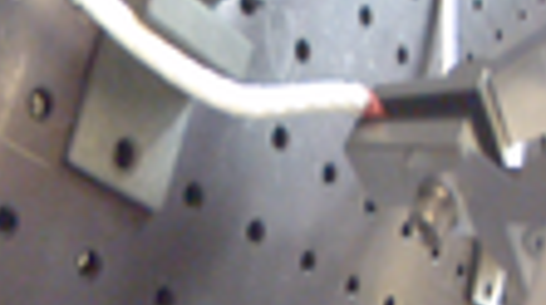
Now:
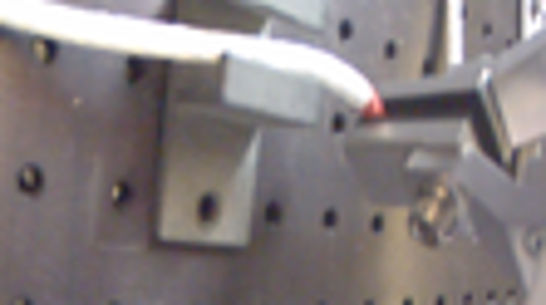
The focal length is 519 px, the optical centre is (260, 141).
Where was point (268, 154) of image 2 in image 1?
[198, 134]
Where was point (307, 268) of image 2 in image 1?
[223, 271]
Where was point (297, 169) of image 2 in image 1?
[227, 163]
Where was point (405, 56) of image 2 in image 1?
hidden
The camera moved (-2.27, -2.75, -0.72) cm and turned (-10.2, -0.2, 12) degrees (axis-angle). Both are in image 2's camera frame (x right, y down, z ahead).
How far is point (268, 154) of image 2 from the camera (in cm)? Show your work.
Match in image 1: (198, 134)
Lens distortion: small
With the camera's turn undone = (198, 134) rotated by (10.2, 0.2, -12) degrees = (189, 54)
Parallax in y = 54 - 154 = -100 px
Pixels from centre = 54 - 141 = -87 px
Depth = (focal length * move down - pixels from centre * move ahead) / parallax = (519 * (-2.75) - (-87) * (-0.72)) / (-100) = (-1427.25 - 62.64) / (-100) = -1489.89 / (-100) = 14.9 cm
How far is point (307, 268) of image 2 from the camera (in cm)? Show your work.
Match in image 1: (223, 271)
Lens distortion: too large to triangulate
Depth by eye ~ 16.7 cm
